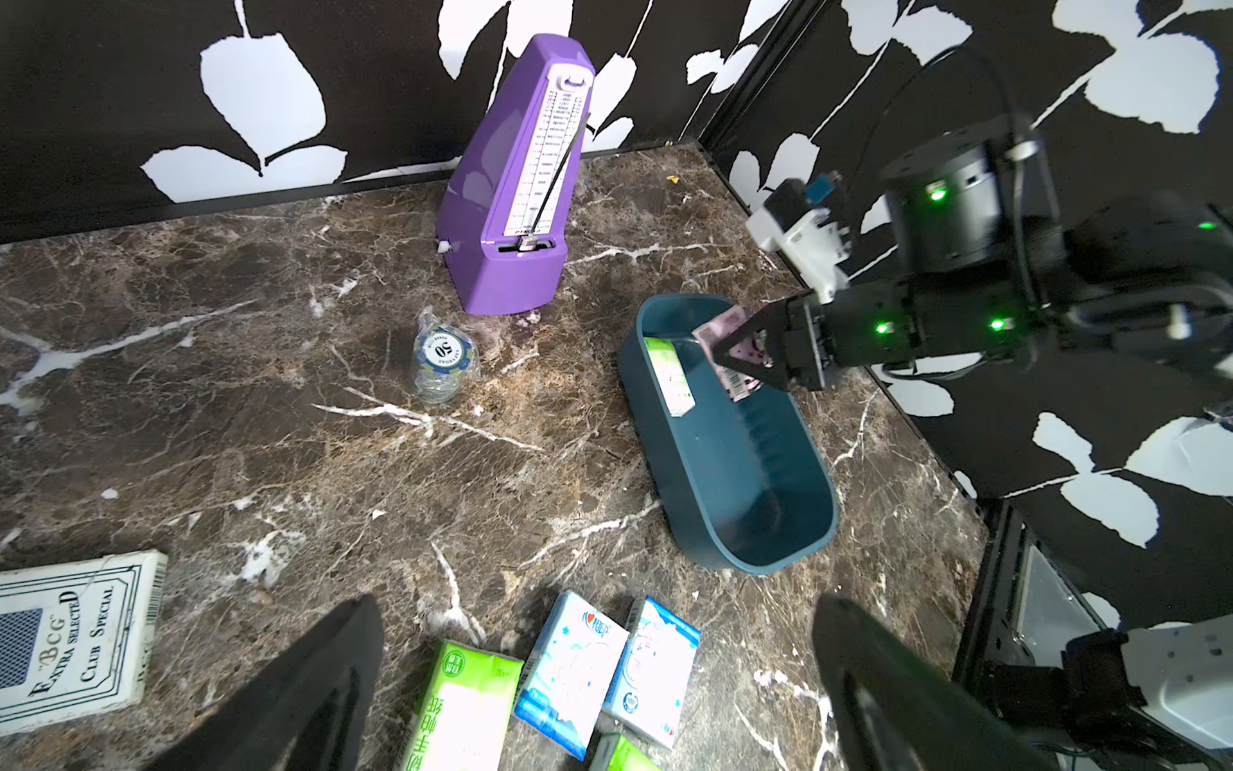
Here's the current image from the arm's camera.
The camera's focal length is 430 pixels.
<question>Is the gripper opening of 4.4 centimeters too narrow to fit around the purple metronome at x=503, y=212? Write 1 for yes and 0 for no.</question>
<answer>1</answer>
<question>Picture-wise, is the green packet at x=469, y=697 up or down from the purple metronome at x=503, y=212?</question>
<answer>Down</answer>
